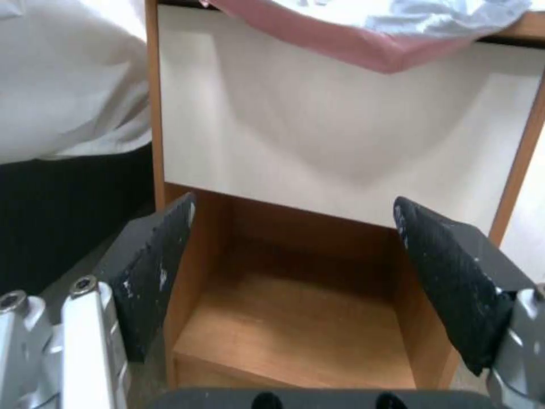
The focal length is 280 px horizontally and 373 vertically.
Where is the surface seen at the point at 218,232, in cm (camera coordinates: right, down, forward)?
(-11.1, 4.8, 58.5)

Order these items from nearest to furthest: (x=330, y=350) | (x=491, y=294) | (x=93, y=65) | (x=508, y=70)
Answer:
(x=491, y=294), (x=508, y=70), (x=93, y=65), (x=330, y=350)

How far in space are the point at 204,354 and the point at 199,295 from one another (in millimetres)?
105

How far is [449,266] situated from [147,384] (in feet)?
1.577

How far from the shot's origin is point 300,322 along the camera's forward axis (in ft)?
1.609

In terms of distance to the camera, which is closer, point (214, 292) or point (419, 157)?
point (419, 157)

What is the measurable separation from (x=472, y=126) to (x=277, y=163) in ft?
0.614

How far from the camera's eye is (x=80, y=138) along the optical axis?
11.28 inches

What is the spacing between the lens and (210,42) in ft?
0.916

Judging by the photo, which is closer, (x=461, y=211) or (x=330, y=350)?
(x=461, y=211)

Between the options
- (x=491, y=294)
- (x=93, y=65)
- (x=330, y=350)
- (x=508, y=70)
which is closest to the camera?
(x=491, y=294)

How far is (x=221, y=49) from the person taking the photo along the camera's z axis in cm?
27.9

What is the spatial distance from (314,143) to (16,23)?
26.3 centimetres

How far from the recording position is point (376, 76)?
0.840ft

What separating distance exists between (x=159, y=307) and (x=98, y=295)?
27mm

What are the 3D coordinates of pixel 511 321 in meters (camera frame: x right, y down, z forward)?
(0.062, 0.023, 0.070)

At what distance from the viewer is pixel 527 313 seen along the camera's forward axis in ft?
0.214

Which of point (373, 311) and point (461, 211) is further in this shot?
point (373, 311)

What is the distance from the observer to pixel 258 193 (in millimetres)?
314

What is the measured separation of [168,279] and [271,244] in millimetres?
572

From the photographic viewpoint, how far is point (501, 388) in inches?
2.85

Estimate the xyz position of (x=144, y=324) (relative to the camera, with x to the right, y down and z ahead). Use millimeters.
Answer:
(-41, 29, 88)

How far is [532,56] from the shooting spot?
229mm
